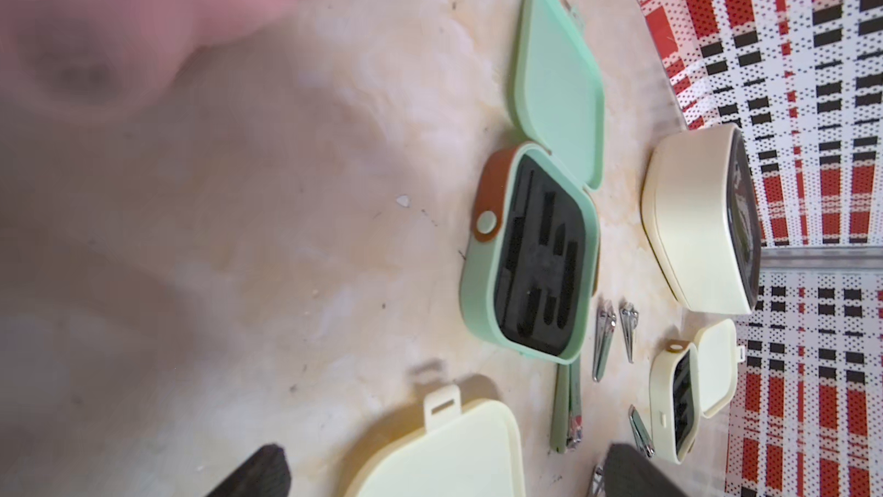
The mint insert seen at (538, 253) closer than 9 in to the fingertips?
Yes.

